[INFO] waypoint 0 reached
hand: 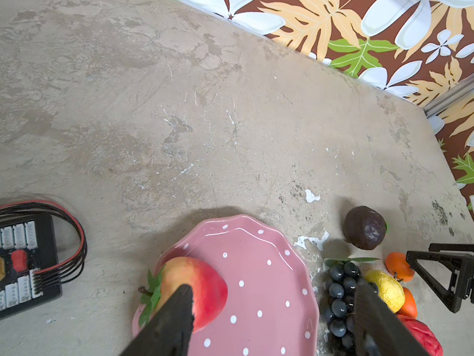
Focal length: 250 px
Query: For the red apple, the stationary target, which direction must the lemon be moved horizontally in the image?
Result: left
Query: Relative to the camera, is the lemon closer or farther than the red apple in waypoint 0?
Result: farther
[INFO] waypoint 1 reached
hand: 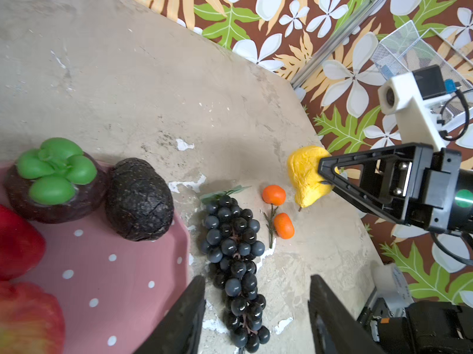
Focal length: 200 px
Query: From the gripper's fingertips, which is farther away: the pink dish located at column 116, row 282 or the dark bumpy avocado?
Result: pink dish
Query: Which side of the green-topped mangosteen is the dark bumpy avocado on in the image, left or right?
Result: right
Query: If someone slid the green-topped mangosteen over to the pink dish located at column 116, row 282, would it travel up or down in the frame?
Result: down
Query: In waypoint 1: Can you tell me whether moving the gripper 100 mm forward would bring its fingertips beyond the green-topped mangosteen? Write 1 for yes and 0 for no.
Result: 1
